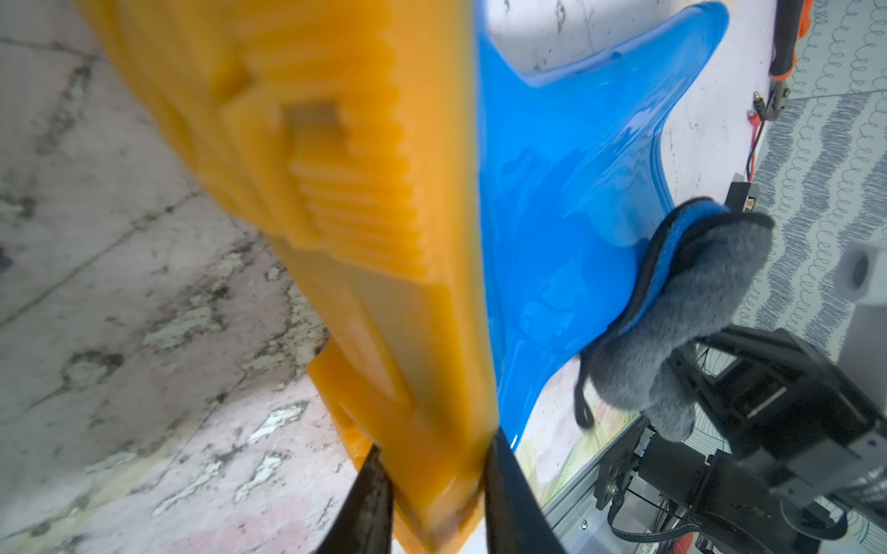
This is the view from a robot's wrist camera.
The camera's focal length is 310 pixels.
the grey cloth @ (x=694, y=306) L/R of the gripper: right
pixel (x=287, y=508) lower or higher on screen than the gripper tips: lower
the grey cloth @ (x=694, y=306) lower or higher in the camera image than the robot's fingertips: higher
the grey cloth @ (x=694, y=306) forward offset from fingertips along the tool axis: 9.6 centimetres
